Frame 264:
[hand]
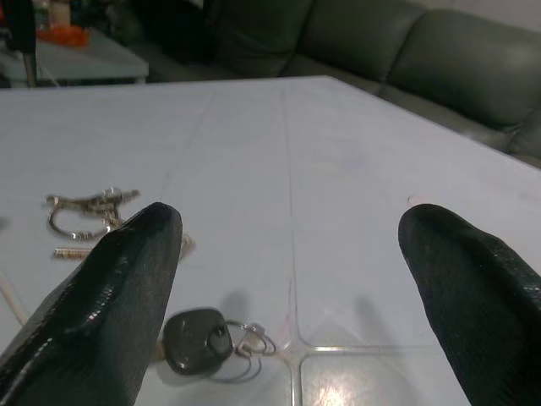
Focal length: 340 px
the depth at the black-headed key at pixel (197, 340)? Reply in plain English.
Along the camera's viewing axis, the black-headed key at pixel (197, 340) is 0.175m out.
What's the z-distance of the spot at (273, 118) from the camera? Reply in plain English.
The z-distance from the camera to the spot at (273, 118) is 0.490m.
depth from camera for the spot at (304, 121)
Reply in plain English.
The camera sees the spot at (304, 121) at a depth of 0.513m.
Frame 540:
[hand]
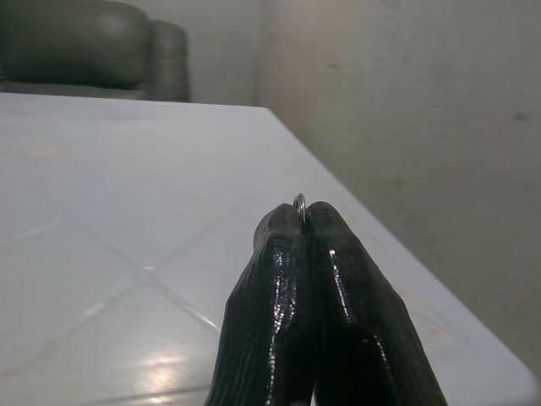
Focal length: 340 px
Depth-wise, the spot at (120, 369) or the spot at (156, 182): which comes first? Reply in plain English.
Measured from the camera, the closer of the spot at (120, 369) and the spot at (156, 182) is the spot at (120, 369).
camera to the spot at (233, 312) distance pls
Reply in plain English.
The camera sees the spot at (233, 312) at a depth of 0.063m.
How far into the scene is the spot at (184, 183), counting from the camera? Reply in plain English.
The z-distance from the camera to the spot at (184, 183) is 0.411m.
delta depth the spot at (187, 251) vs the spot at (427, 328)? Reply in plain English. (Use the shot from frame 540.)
Subtracting the depth of the spot at (427, 328) from that of the spot at (187, 251) gives 0.048m.
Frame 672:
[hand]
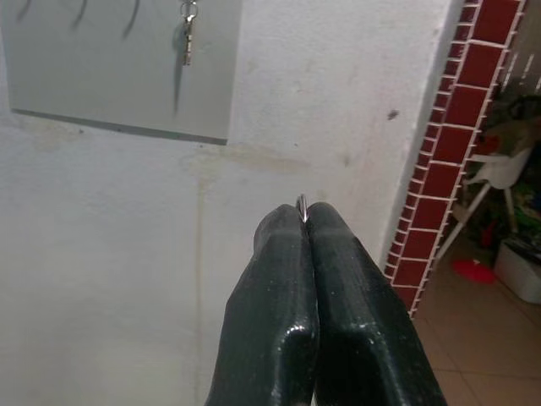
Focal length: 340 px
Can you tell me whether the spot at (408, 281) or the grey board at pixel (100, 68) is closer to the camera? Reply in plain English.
Between the grey board at pixel (100, 68) and the spot at (408, 281), the nearer to the camera turns out to be the grey board at pixel (100, 68).
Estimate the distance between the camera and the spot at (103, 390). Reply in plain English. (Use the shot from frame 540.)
Along the camera's viewing axis, the spot at (103, 390) is 0.170m out.
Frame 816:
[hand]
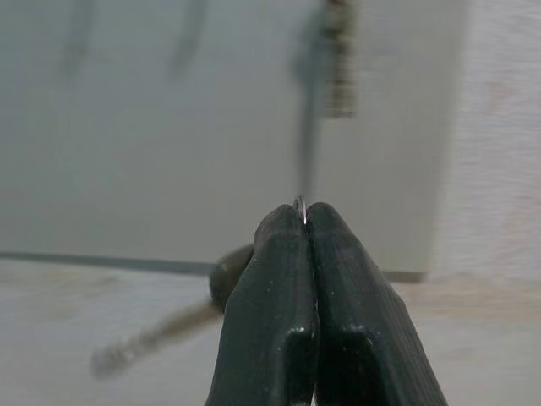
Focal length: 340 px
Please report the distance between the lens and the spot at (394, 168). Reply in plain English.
The range from the camera to the spot at (394, 168) is 0.197m.
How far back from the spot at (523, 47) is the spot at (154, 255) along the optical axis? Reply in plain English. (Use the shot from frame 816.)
The spot at (154, 255) is farther from the camera than the spot at (523, 47) by 0.062m.
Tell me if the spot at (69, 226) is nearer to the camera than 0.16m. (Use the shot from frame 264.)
No.
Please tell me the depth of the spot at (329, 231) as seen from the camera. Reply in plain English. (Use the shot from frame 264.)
From the lens, the spot at (329, 231) is about 0.299m away.
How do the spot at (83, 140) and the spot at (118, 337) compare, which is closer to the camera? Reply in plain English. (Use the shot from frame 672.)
Between the spot at (83, 140) and the spot at (118, 337), the one more in the foreground is the spot at (83, 140).
